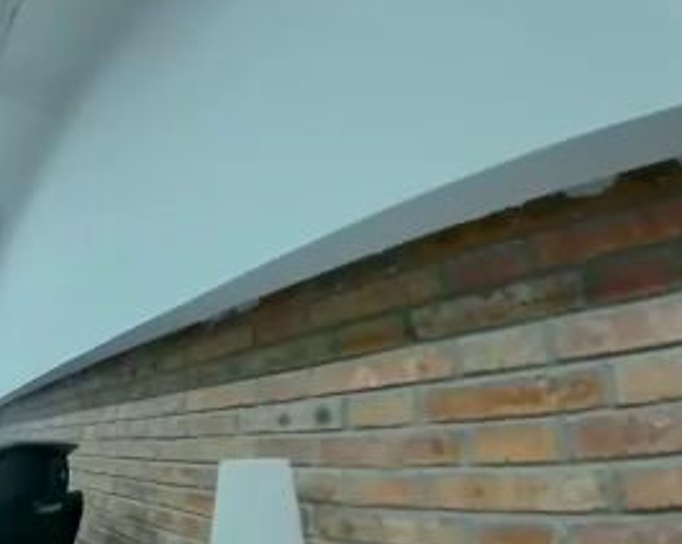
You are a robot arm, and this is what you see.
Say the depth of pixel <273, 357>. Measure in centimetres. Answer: 74.2 centimetres.
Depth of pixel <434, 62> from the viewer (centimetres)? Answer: 55.3 centimetres.
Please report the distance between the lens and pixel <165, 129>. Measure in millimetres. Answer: 998 millimetres.
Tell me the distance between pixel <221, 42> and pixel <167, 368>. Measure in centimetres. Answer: 86.1 centimetres.
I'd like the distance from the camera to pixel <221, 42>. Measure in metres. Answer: 0.940 metres.
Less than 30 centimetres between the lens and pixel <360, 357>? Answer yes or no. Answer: No.
